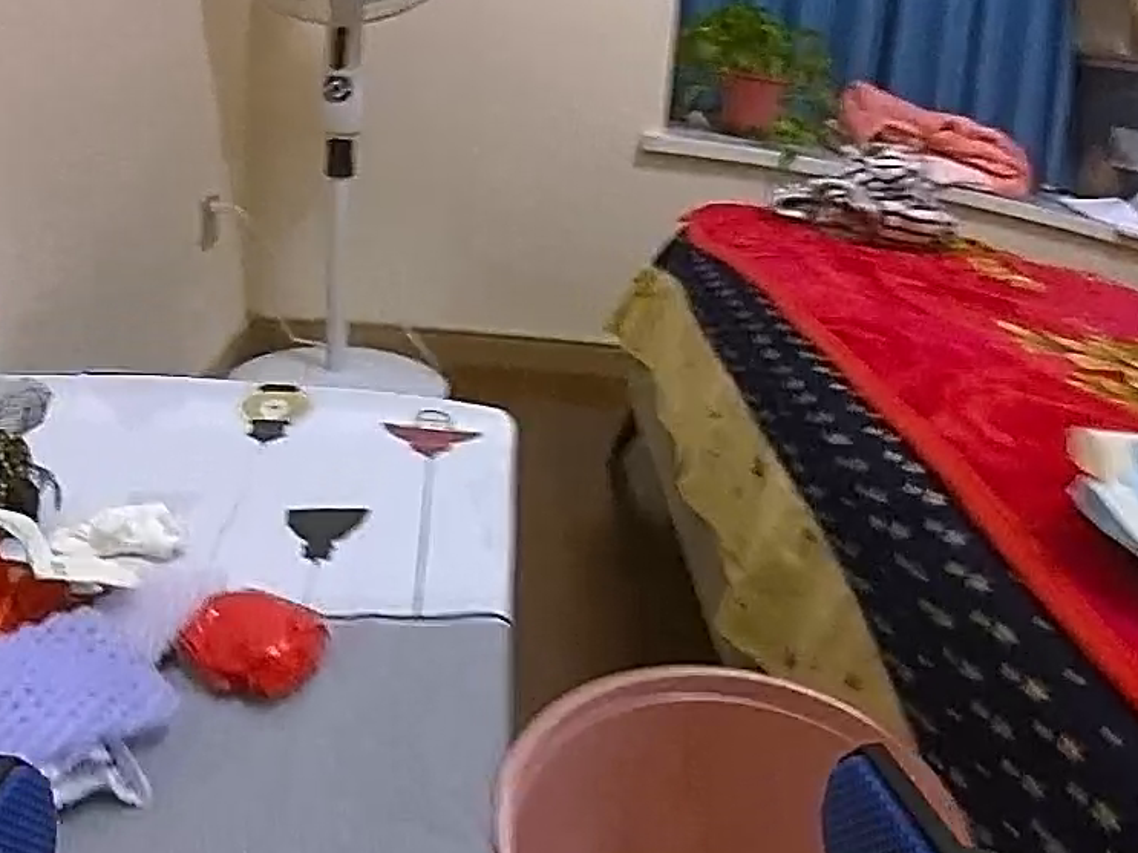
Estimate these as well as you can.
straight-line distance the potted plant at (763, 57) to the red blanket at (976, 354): 138.5 cm.
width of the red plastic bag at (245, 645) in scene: 7.8 cm.
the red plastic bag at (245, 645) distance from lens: 48.4 cm.
